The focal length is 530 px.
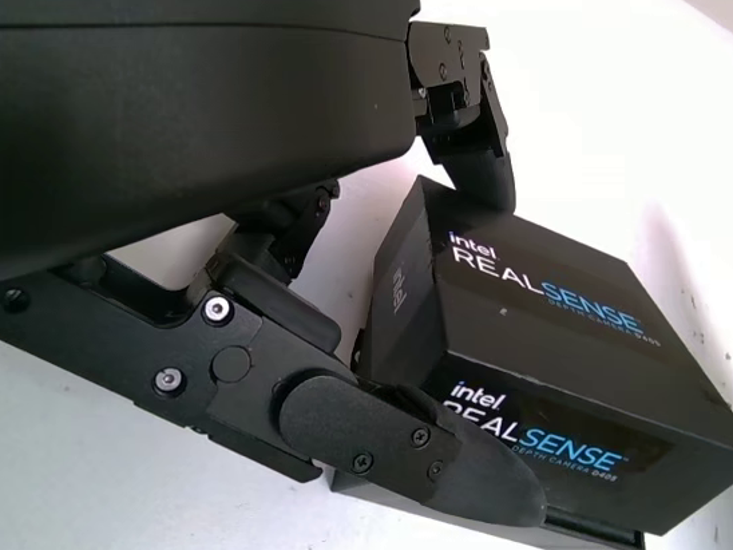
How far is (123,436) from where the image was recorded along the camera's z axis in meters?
0.151

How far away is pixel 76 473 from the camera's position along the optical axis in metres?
0.142

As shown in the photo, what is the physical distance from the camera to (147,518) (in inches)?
5.65

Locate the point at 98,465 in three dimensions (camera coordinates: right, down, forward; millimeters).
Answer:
(-74, 52, 145)

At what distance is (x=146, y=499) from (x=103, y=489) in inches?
0.46

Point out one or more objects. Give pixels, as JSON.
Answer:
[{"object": "lid", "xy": [543, 305]}]

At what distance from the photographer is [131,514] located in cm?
14.3

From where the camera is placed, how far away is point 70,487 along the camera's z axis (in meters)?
0.139

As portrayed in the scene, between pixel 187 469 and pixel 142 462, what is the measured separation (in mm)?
13

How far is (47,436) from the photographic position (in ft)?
0.466

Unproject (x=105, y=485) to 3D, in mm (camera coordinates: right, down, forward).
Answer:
(-71, 57, 143)

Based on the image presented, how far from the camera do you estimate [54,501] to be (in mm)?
136

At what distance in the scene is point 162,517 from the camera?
0.145 m
